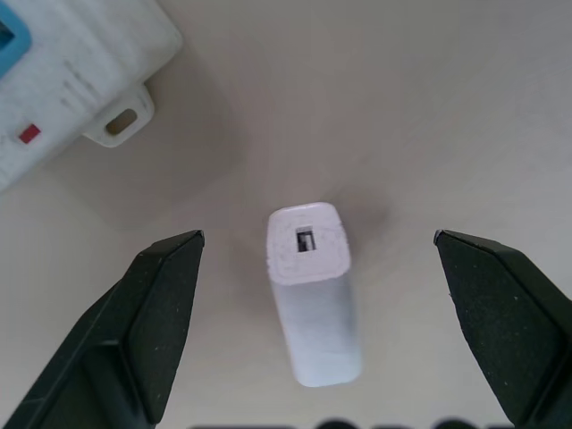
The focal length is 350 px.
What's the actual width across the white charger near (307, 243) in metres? 0.021
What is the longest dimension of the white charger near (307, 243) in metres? 0.059
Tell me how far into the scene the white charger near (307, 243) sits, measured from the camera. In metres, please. 0.101
